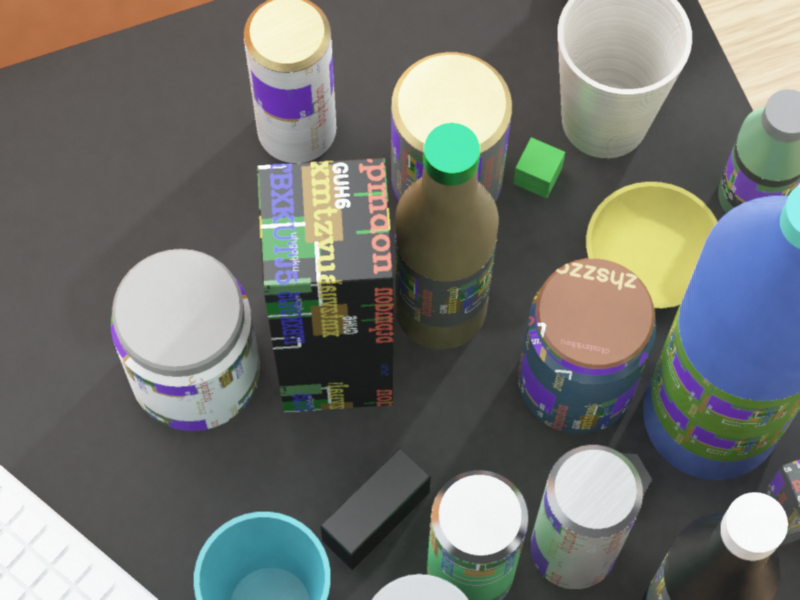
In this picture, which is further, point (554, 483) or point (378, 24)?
point (378, 24)

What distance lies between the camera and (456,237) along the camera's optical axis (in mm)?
1046

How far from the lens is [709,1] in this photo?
2052 millimetres

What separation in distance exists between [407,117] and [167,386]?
0.220m

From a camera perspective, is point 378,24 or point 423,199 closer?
point 423,199

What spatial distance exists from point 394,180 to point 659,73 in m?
0.187

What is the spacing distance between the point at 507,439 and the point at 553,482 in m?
0.150

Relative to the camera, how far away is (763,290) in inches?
36.42

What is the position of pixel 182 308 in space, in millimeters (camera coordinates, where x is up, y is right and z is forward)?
(-5, -127, 1081)

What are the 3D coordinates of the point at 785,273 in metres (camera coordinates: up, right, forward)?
(0.013, 0.190, 0.913)

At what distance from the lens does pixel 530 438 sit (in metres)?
1.169

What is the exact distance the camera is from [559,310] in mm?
1072

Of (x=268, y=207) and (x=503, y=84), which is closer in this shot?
(x=268, y=207)

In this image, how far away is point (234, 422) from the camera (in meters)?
1.172

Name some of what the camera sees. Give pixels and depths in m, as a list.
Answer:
- bowl (652,236): 1.217 m

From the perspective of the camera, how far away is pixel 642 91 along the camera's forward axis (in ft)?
3.715

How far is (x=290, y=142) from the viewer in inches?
47.49

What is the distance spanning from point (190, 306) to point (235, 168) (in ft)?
0.598
